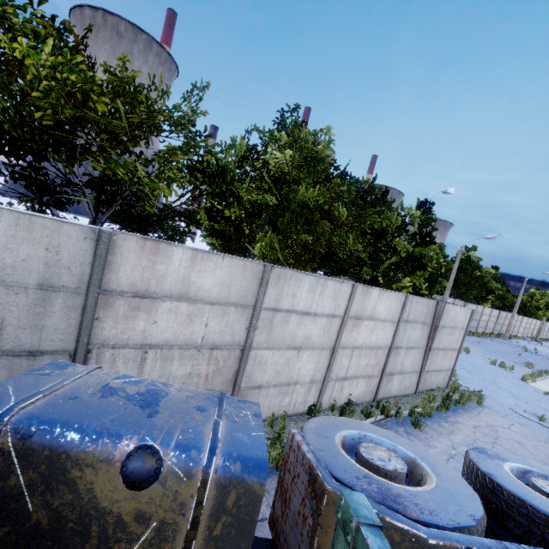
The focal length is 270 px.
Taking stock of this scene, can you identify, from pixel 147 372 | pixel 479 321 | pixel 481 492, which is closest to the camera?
pixel 481 492

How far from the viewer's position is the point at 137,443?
1188 mm

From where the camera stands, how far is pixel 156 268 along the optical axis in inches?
177

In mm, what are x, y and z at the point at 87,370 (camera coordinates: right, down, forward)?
(-1170, 600, 1721)

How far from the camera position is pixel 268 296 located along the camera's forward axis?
579cm

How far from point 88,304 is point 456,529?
4.53 m

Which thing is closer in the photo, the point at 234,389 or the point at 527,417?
the point at 234,389

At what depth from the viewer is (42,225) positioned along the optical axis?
3.50m

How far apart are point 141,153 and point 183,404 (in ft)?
21.0

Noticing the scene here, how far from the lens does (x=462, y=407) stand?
10.7 m

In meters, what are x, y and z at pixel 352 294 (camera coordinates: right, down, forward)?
(2.03, 0.53, 7.17)

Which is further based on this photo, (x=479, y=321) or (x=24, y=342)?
(x=479, y=321)

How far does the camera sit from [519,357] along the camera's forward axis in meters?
26.5

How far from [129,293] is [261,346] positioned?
2.88 m

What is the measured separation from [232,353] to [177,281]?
1.96 meters

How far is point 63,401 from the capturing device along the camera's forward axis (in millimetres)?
1342

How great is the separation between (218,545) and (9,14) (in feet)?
22.0

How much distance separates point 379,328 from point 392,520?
7537mm

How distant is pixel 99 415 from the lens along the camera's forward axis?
1297 mm

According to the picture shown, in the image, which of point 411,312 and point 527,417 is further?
point 527,417

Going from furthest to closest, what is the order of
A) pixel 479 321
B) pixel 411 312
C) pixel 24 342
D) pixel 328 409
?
1. pixel 479 321
2. pixel 411 312
3. pixel 328 409
4. pixel 24 342

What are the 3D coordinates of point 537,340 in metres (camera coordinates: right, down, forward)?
(46.66, 11.80, 48.72)

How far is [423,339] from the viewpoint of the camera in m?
10.5
